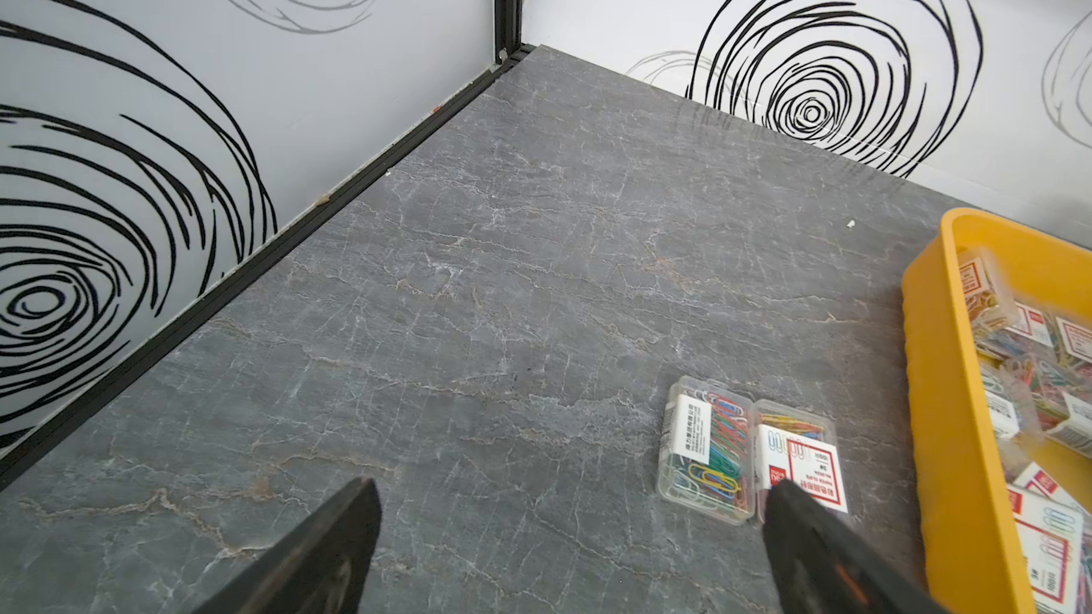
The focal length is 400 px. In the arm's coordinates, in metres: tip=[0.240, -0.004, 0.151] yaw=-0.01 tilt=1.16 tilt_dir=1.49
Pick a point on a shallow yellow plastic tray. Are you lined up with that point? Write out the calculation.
Shallow yellow plastic tray: pixel (978, 575)
Spot straight below the gripper: (526, 560)
Error right in the image ≈ 0.210 m
Error up in the image ≈ -0.008 m
Image right, in the arm's axes = (cos(yaw), sin(yaw)) = (cos(-0.01), sin(-0.01)) = (1.000, -0.010)
Image up, in the arm's axes = (-sin(yaw), cos(yaw)) = (0.010, 1.000)
Move = error right × image right + error up × image up = 0.210 × (1.000, -0.010) + (-0.008) × (0.010, 1.000) = (0.210, -0.010) m
Goal = tip + move = (0.240, -0.004) + (0.210, -0.010) = (0.450, -0.014) m
Length of the move = √(0.210² + (-0.010)²) = 0.210 m
Lined up (within 0.02 m)? 0.210 ≥ 0.02, so no
